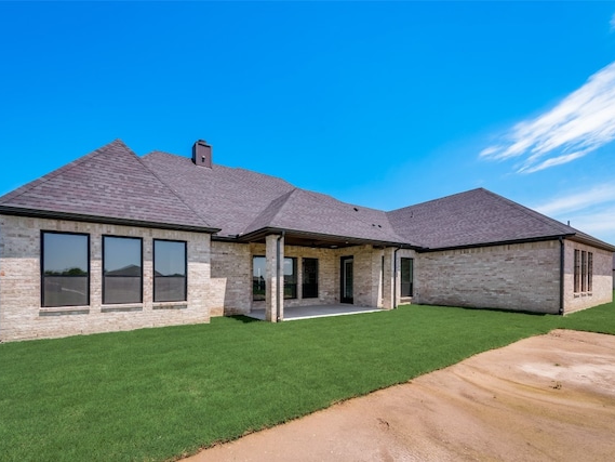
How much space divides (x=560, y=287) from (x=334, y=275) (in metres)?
10.4

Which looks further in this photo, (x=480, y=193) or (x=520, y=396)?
(x=480, y=193)

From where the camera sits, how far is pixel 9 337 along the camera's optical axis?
7914 millimetres

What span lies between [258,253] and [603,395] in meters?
11.8

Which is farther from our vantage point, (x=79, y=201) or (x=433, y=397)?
(x=79, y=201)

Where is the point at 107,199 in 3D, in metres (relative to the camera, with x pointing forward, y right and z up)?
(9.57, -6.61, 1.02)

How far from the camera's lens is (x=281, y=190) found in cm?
1907

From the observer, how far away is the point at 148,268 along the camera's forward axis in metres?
9.94

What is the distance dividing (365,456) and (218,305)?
33.8 feet

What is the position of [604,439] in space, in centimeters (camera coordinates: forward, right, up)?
(376, 367, -259)

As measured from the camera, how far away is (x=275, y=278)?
11.5 metres

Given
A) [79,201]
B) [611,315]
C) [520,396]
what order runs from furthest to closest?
[611,315] → [79,201] → [520,396]

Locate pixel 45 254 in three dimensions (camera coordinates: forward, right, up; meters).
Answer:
(8.43, -7.65, -0.70)

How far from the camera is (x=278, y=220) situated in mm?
11769

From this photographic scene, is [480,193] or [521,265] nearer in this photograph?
[521,265]

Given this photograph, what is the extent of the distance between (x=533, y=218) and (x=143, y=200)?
18.4 m

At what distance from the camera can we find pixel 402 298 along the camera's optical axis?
697 inches

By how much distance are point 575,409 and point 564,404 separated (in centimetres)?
18

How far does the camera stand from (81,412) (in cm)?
402

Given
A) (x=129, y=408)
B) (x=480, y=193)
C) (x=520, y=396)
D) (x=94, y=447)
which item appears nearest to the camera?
(x=94, y=447)

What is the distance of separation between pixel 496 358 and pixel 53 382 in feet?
29.9

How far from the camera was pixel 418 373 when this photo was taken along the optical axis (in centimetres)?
576

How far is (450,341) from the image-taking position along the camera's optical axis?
8.33 m
